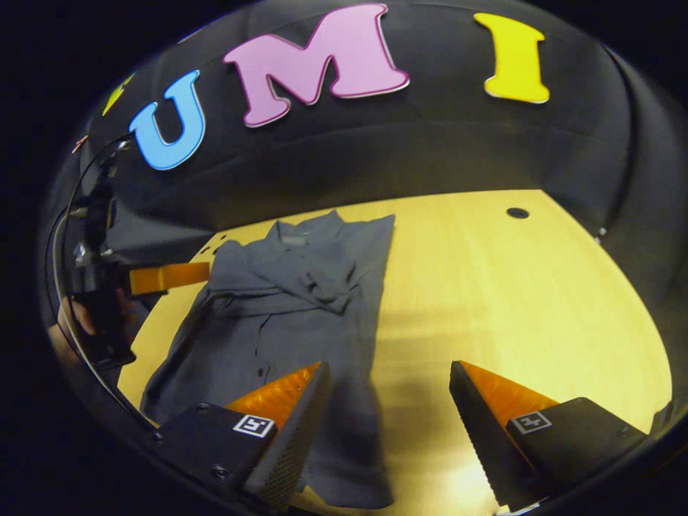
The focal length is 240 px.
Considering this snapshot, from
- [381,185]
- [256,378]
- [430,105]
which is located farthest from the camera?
[381,185]

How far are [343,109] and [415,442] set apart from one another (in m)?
0.658

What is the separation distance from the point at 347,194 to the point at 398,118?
11.05 inches

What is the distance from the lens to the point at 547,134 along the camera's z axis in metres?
0.352

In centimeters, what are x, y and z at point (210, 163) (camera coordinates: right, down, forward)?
(-41.1, -31.3, 57.4)

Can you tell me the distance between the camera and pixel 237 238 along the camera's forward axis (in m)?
0.764

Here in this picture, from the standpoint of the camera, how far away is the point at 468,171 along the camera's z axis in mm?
523

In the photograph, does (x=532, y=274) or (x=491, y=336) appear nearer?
(x=491, y=336)

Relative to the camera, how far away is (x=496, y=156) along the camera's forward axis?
461mm

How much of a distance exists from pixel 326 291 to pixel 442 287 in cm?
17.9

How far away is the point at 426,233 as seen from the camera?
0.479 metres

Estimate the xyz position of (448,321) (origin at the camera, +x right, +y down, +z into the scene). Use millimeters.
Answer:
(141, 99, 291)

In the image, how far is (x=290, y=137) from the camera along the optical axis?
50.7 cm

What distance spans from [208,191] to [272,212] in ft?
0.814

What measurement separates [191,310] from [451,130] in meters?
0.740

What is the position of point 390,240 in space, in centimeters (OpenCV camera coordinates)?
(9.2, -4.0, 46.5)

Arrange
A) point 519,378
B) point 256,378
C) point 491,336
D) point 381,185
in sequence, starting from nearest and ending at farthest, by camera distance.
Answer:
point 519,378
point 491,336
point 256,378
point 381,185

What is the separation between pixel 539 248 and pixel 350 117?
50.9cm

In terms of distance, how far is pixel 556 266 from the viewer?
0.285 m

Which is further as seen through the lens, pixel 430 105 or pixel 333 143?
pixel 333 143

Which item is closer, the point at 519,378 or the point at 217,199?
the point at 519,378

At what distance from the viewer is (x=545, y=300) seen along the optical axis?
248 millimetres

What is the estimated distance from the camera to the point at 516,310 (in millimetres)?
258
